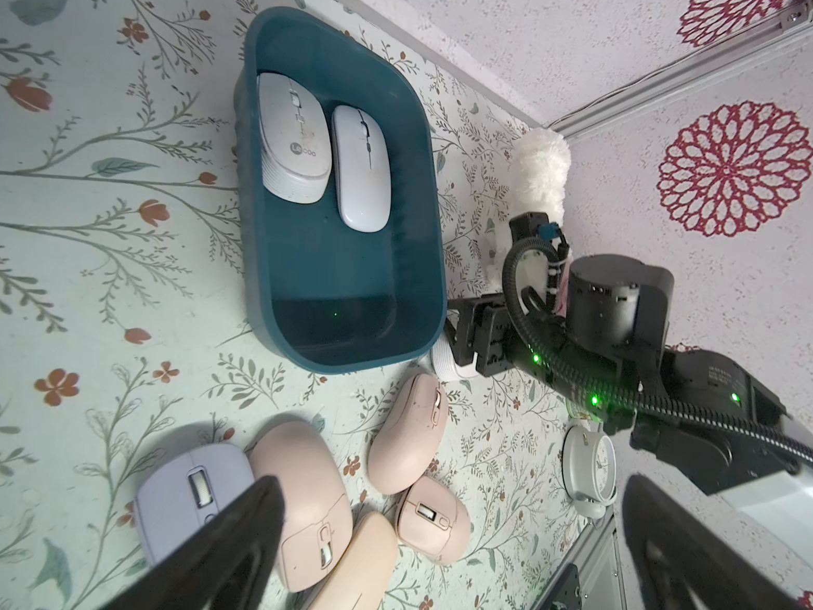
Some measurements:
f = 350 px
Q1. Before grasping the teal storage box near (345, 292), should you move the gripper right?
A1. No.

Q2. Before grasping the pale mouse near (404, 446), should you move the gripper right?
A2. No.

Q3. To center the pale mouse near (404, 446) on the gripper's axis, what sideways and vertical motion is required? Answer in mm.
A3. 48 mm to the left / 166 mm down.

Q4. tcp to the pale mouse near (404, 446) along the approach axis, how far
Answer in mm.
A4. 159 mm.

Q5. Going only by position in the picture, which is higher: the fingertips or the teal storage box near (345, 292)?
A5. The teal storage box near (345, 292).

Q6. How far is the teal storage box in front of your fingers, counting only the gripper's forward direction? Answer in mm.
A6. 220 mm.

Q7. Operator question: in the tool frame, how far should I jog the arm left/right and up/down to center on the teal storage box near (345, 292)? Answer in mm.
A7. 102 mm to the left / 52 mm down.

